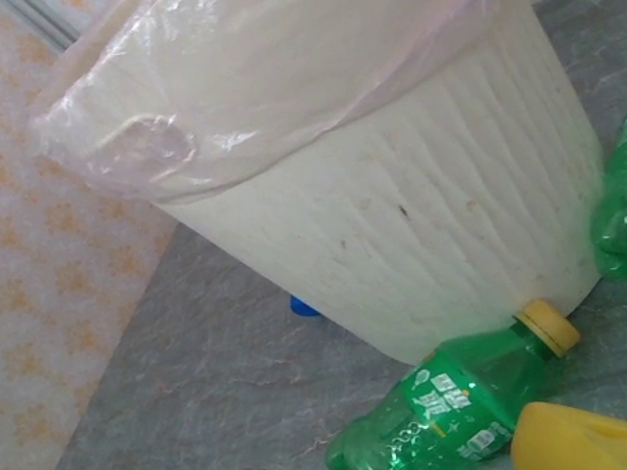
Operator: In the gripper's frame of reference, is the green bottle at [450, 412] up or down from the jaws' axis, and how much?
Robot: 14.3 cm down
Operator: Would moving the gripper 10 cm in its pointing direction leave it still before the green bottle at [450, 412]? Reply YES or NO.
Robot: YES
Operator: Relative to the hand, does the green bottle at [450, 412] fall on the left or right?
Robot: right
